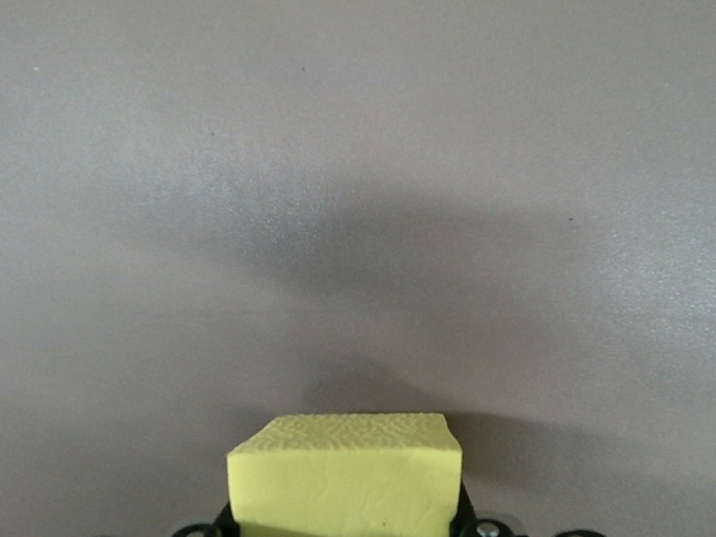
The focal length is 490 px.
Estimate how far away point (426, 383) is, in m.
0.19
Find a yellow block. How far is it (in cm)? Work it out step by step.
Location: (342, 499)
Endpoints: (232, 511), (455, 511)
Apparent size = 455 - 232 = 223 px
Actual size: about 5.7 cm
Distance = focal length * actual size / apparent size = 490 * 5.7 / 223 = 12.5 cm
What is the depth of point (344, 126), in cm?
19.2
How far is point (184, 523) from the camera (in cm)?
23.0
